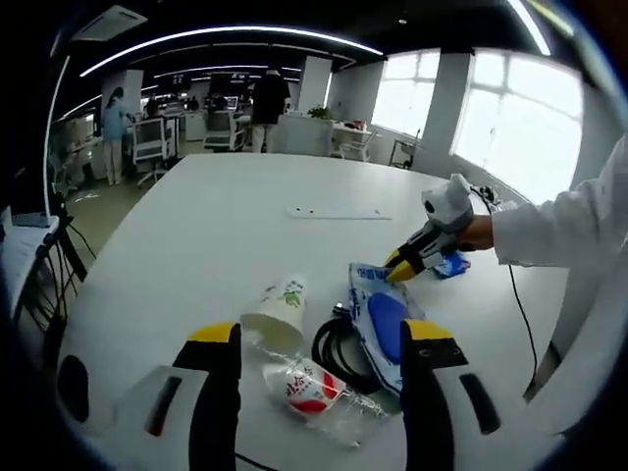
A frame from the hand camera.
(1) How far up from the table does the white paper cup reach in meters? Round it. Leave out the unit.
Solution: 0.06
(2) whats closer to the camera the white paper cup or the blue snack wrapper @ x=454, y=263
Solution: white paper cup
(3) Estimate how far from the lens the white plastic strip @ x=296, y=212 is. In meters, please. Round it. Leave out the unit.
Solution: 0.50
